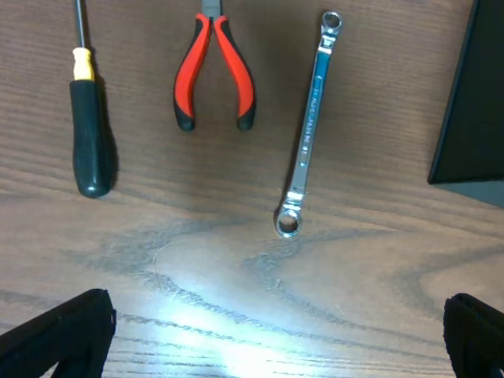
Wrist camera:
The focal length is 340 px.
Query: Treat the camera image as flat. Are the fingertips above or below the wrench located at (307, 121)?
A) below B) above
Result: A
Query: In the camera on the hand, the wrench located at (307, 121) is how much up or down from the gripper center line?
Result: 9 millimeters up
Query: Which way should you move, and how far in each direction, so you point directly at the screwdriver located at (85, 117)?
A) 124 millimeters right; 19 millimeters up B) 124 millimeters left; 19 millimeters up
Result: B
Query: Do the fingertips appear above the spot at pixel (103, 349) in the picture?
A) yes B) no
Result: A
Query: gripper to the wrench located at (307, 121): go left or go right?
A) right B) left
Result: A
